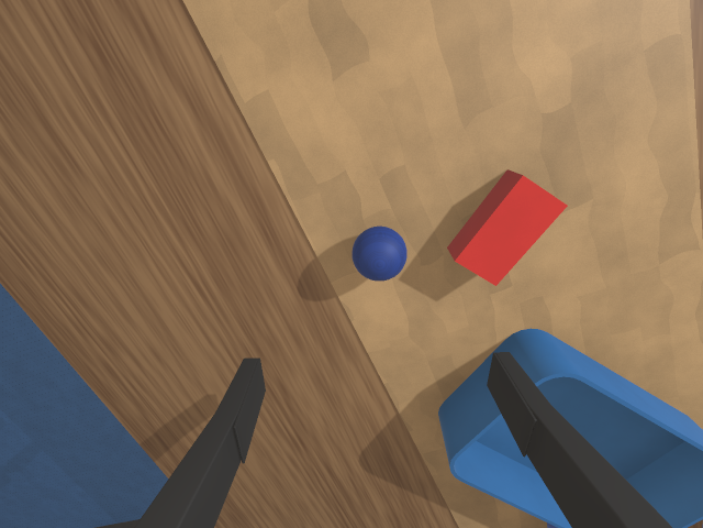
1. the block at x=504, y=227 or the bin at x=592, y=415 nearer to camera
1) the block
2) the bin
1
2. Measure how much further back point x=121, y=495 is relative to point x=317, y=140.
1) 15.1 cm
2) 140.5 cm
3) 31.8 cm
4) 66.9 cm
2
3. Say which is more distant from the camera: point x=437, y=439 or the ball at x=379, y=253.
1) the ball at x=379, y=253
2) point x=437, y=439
2
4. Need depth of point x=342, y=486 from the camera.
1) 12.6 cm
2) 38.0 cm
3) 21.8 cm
2
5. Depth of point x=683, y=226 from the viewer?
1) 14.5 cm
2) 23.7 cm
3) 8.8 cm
2
